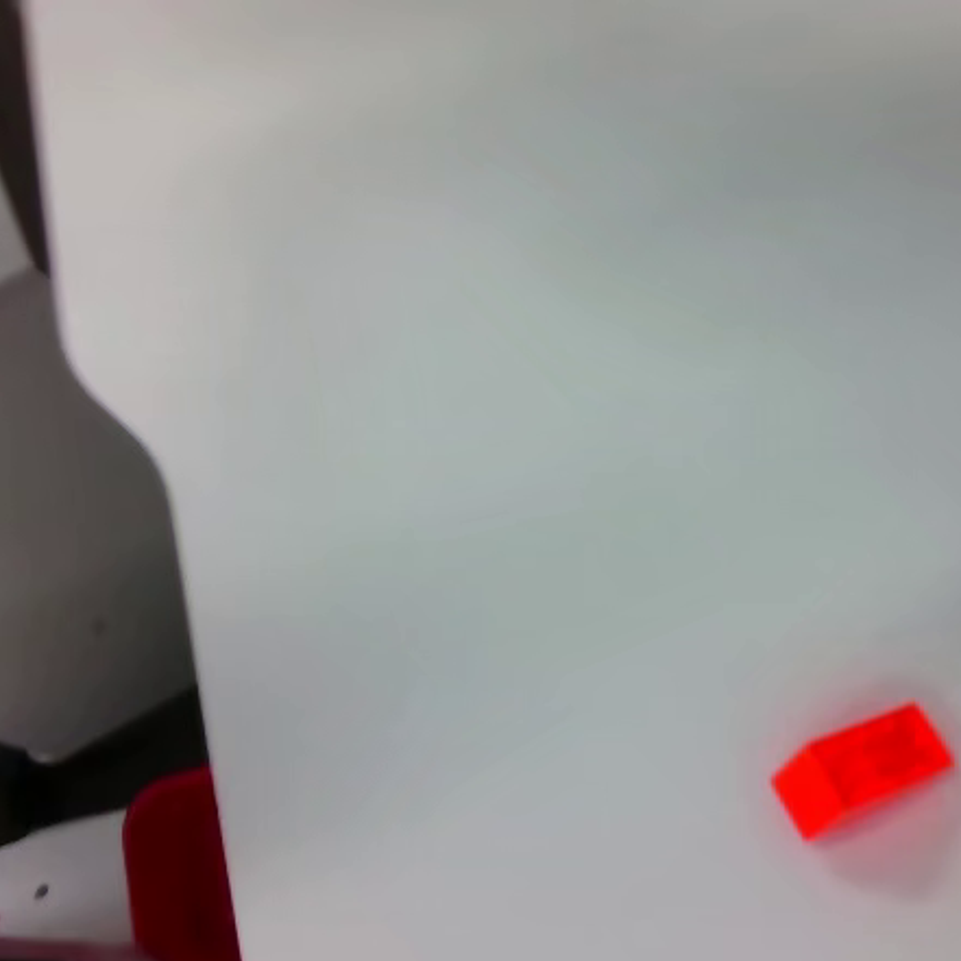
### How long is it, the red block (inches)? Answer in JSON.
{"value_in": 1.4}

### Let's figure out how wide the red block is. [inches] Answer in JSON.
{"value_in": 0.6}

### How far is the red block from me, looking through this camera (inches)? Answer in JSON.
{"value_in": 10.7}

